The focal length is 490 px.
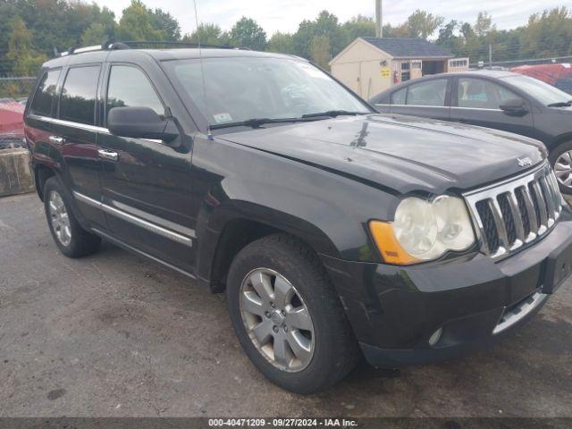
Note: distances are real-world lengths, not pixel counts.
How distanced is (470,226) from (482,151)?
584 millimetres

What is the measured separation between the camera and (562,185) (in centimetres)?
596

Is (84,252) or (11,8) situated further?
(11,8)

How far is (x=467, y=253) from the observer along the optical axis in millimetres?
2088

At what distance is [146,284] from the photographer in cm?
405

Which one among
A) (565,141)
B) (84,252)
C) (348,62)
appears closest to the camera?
(84,252)

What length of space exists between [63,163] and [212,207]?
213cm

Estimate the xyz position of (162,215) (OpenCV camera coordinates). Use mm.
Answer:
(-779, 8, 3100)

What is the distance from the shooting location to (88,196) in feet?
12.8

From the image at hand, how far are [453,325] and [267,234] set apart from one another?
1040mm

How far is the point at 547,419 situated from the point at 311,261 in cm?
131

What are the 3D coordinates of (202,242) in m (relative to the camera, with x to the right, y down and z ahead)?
(-0.47, 0.16, 2.80)

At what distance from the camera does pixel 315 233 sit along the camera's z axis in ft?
7.07

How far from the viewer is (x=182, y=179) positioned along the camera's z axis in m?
2.85

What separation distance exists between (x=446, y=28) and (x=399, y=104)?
260ft

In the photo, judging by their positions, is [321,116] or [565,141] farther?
[565,141]

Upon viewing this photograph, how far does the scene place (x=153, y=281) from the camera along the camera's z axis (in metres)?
4.10

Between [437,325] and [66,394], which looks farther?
[66,394]

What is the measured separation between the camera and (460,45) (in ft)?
205

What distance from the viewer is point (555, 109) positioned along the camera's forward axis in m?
5.88

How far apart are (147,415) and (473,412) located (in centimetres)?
160

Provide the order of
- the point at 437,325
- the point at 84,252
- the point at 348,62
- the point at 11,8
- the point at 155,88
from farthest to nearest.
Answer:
the point at 11,8 > the point at 348,62 > the point at 84,252 > the point at 155,88 > the point at 437,325

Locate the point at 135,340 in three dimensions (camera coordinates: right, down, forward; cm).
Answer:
(-97, 81, 318)
